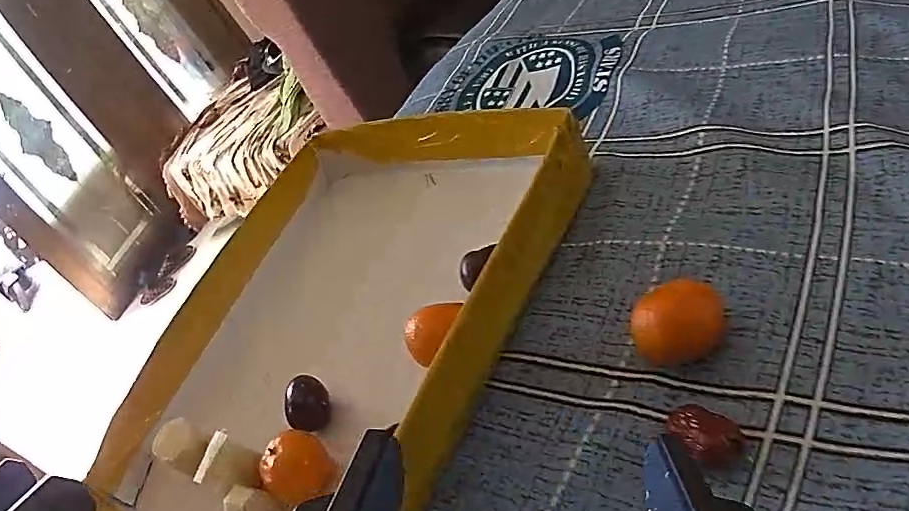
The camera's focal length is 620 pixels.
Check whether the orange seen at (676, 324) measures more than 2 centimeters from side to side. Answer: yes
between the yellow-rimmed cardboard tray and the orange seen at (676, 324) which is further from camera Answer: the yellow-rimmed cardboard tray
